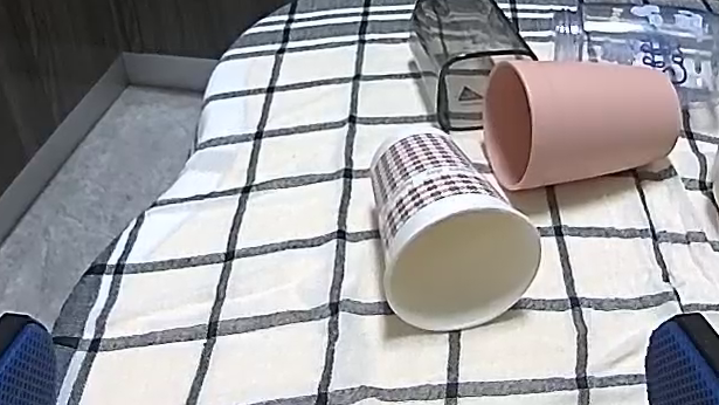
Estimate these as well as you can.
Is the pink cup near 557,121 under 5.4 in across?
A. Yes
B. No
A
I need the image direction: is the white cup near 460,248 up or down from the pink cup near 557,121 in this shot?
A. down
B. up
A
